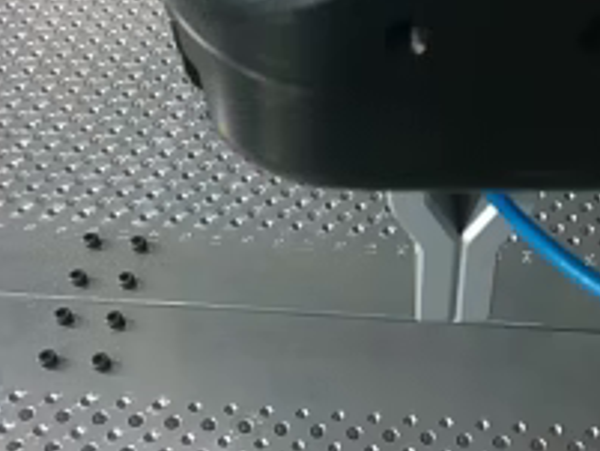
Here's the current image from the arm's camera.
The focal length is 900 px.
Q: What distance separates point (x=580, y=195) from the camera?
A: 0.597 metres.
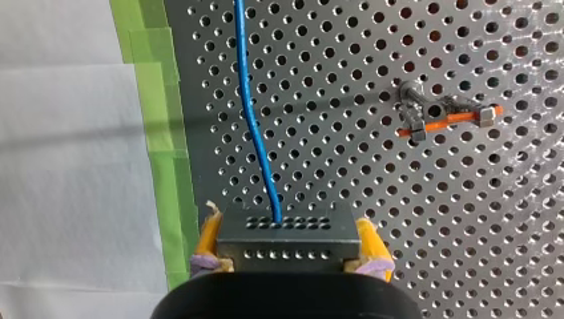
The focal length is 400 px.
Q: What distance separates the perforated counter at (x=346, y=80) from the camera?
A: 0.328 metres.
